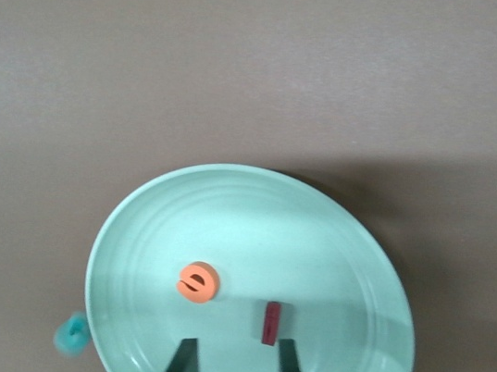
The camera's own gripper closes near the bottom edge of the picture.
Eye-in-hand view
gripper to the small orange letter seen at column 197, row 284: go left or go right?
left
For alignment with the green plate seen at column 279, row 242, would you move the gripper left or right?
right
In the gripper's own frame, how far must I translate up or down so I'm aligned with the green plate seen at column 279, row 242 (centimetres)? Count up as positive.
4.7
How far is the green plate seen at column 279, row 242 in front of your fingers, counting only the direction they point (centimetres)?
4.6
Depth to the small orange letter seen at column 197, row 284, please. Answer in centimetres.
22.1
